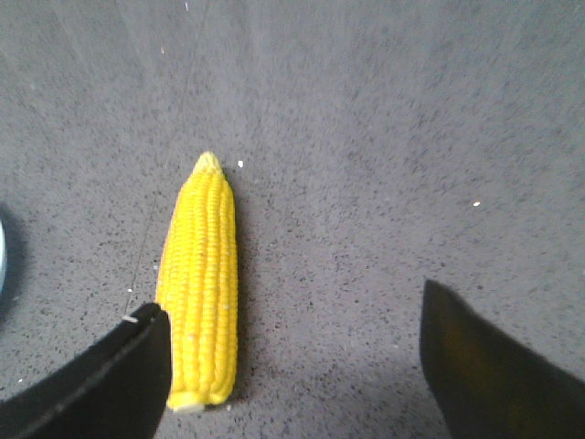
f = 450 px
Compare the depth of the spot at pixel (16,315) and the spot at pixel (409,402); which is closer to the camera? Tell me briefly.
=> The spot at pixel (409,402) sits closer.
Compare the depth of the spot at pixel (357,350) and the spot at pixel (324,175); which is closer to the camera? Tell me briefly.
=> The spot at pixel (357,350) sits closer.
Compare the depth of the spot at pixel (556,272) and the spot at pixel (279,70); which is closer to the camera? Tell me briefly.
=> The spot at pixel (556,272) sits closer.
Under 20 centimetres from the camera, the spot at pixel (39,402)? Answer yes or no.
=> yes
